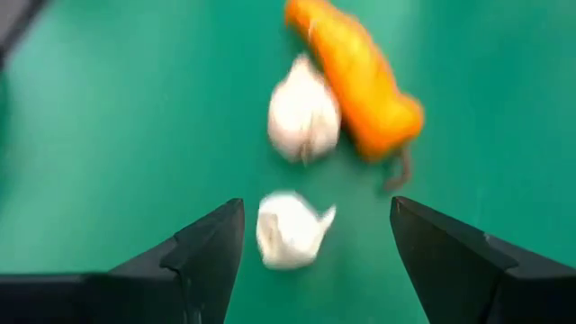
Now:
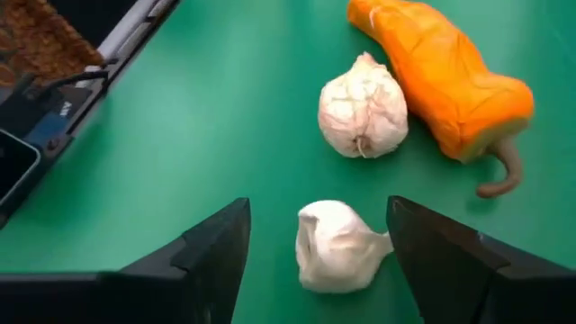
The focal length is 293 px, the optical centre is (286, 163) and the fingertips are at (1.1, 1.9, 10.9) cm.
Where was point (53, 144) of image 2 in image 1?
out of view
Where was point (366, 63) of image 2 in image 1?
[308, 71]
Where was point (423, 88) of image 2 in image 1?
[353, 105]
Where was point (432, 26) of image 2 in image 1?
[361, 50]
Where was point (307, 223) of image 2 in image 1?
[269, 217]
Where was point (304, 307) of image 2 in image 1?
[264, 280]
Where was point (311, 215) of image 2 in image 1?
[273, 212]
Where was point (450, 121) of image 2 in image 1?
[371, 135]
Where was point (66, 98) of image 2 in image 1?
out of view
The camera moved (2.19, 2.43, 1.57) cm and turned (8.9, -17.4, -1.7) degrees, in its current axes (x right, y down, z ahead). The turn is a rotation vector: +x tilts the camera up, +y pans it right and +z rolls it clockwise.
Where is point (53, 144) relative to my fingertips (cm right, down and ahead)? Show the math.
Same point in image 1: out of view, so can't triangulate
Depth ≈ 20.6 cm
Right of the camera ≈ -16.6 cm
Down from the camera ≈ -1.3 cm
Offset = (right, down, depth) - fingertips = (-16.6, -1.3, 20.6) - (1.1, 1.9, 10.9) = (-17.7, -3.2, 9.7) cm
Between the fingers? no
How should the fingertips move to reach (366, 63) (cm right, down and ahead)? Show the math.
Same point in image 1: (308, 71)
Lens distortion: small
Corrected for the turn = (308, 71) rotated by (-8.9, 17.4, 1.7) degrees = (402, 117)
Shift in y = 117 - 63 = 54 px
Pixels from centre = 117 - 163 = -46 px
Depth = (focal length * move down - pixels from centre * move ahead) / shift = (293 * 2.43 - (-46) * 1.57) / 54 = (711.99 - (-72.22)) / 54 = 784.21 / 54 = 14.5 cm
Right of the camera = (x - centre x) * depth / focal length = (366 - 286) * 14.5 / 293 = 4.0 cm
Down from the camera = (y - centre y) * depth / focal length = (63 - 163) * 14.5 / 293 = -4.9 cm
Offset = (right, down, depth) - fingertips = (4.0, -4.9, 14.5) - (1.1, 1.9, 10.9) = (2.9, -6.8, 3.6) cm
Between the fingers? no
